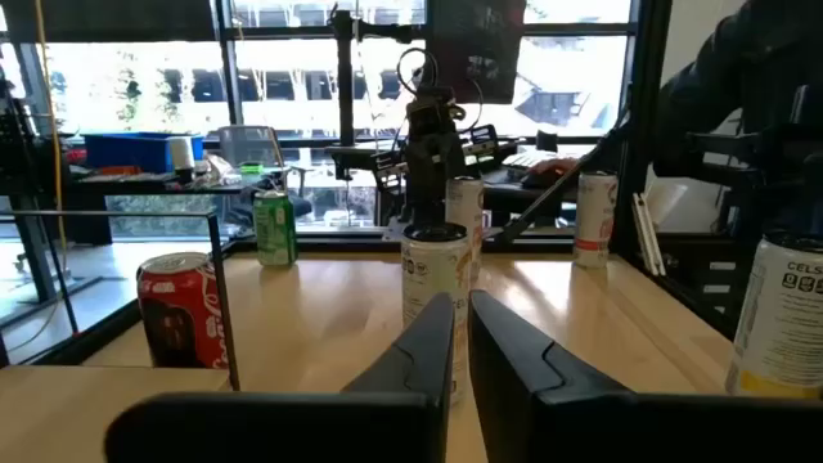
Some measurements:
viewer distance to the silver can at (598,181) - 65 centimetres
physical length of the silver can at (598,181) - 16 centimetres
